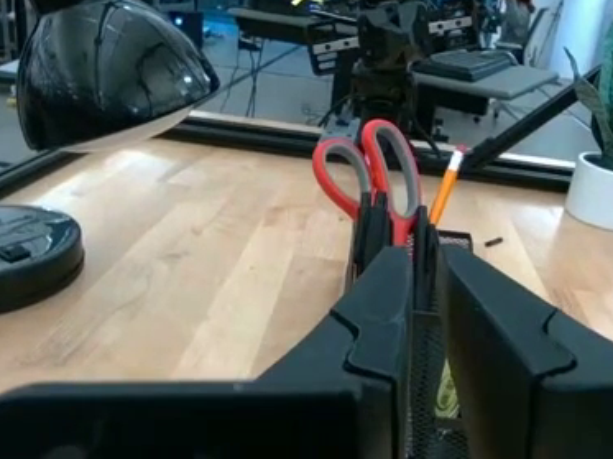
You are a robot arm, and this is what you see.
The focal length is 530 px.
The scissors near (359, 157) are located 23 cm from the end effector's fingertips.
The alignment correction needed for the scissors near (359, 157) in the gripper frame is 2 cm left and 5 cm down.
